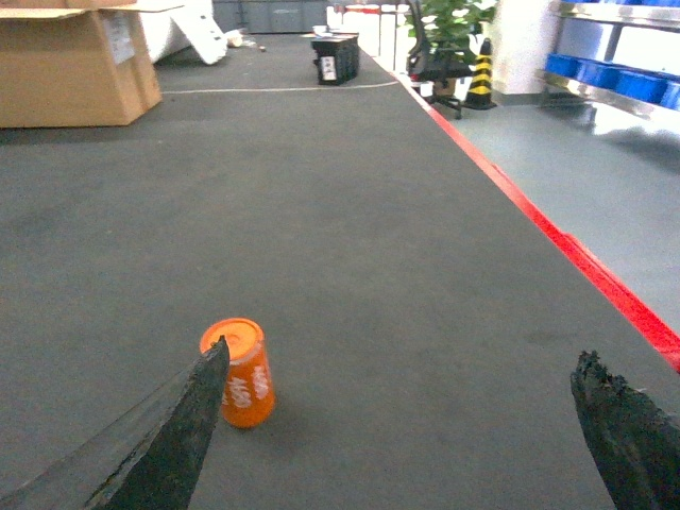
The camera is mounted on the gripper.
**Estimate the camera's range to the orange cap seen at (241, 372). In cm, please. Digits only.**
30.7

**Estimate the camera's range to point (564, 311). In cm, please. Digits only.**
46.8

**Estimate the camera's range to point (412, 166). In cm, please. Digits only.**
83.0

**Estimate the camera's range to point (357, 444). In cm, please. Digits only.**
33.7

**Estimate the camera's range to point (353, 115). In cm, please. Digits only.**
112.0

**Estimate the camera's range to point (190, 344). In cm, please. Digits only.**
42.4

